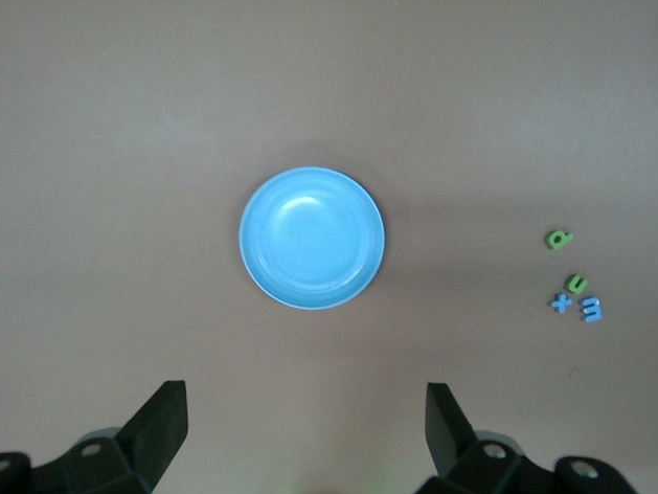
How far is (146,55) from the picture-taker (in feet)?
1.765

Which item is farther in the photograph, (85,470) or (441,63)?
(441,63)

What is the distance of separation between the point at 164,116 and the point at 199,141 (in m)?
0.056

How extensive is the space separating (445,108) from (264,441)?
576mm

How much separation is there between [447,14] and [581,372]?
566 millimetres

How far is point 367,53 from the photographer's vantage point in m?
0.538

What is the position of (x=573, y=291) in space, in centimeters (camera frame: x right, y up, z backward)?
(36.6, -6.7, -59.8)

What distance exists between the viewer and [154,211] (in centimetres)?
57.8

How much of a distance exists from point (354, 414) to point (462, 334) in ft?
0.702

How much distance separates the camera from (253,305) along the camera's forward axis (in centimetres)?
60.6

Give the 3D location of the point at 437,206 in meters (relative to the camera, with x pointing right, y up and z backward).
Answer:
(0.155, 0.057, -0.578)

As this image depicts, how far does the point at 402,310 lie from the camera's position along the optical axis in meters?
0.608

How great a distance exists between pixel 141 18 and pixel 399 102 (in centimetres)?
35.4

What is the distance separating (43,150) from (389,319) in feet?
1.795

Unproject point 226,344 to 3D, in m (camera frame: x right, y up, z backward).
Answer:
(-0.157, -0.150, -0.618)

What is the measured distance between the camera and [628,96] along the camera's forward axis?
54.9cm

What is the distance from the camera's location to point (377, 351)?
0.620 metres

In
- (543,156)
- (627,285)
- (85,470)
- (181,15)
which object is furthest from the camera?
(627,285)

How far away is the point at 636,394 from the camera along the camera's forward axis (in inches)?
25.05

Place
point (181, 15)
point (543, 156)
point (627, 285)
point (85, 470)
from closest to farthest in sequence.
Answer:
1. point (85, 470)
2. point (181, 15)
3. point (543, 156)
4. point (627, 285)

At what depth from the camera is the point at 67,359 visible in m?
0.622

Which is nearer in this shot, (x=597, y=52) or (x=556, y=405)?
(x=597, y=52)

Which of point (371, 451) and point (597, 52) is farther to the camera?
point (371, 451)
